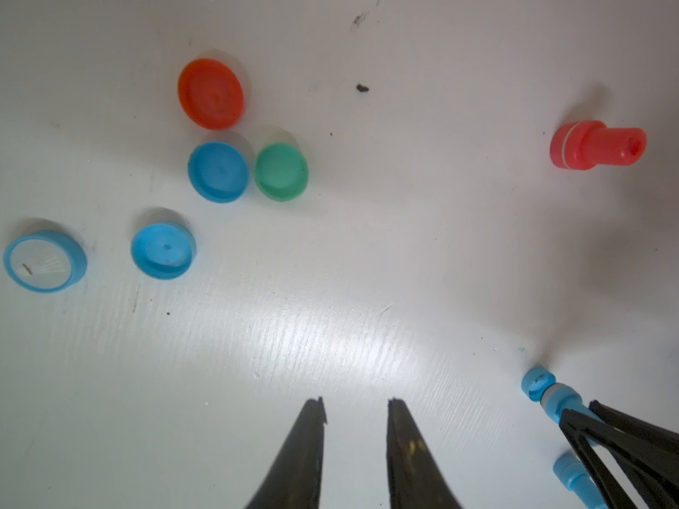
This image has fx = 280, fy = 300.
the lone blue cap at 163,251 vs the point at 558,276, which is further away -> The point at 558,276.
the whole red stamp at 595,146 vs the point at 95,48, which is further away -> The whole red stamp at 595,146.
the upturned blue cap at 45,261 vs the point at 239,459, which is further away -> The point at 239,459.
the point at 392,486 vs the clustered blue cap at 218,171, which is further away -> The clustered blue cap at 218,171.
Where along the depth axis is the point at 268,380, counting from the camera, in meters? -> 0.180 meters.
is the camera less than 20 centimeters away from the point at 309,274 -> Yes.
